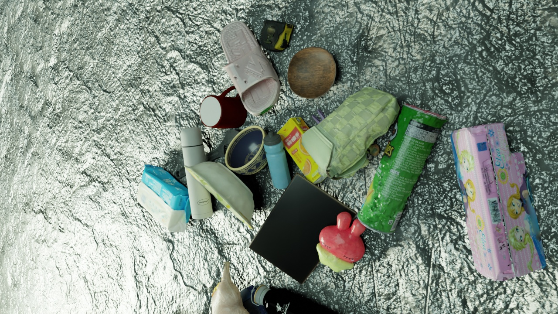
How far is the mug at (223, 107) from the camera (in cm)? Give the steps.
Edge pixels: (199, 110), (246, 111)
True size parallel to the image plane ≈ 10.8 cm
Size in pixels = √((246 − 199)² + (111 − 110)²) = 47 px
Focal length ≈ 400 px
Distance = focal length × true size / size in pixels = 400 × 10.8 / 47 = 91.9 cm
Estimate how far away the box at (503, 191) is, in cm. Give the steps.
Edge pixels: (481, 124), (511, 278)
True size parallel to the image plane ≈ 23.8 cm
Size in pixels = √((511 − 481)² + (278 − 124)²) = 157 px
Distance = focal length × true size / size in pixels = 400 × 23.8 / 157 = 60.6 cm
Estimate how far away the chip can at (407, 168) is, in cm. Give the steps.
Edge pixels: (425, 110), (375, 231)
True size parallel to the image plane ≈ 22.7 cm
Size in pixels = √((425 − 375)² + (231 − 110)²) = 131 px
Distance = focal length × true size / size in pixels = 400 × 22.7 / 131 = 69.3 cm
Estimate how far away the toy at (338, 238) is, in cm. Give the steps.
Edge pixels: (341, 212), (341, 270)
True size parallel to the image plane ≈ 11.3 cm
Size in pixels = 270 − 212 = 58 px
Distance = focal length × true size / size in pixels = 400 × 11.3 / 58 = 77.9 cm
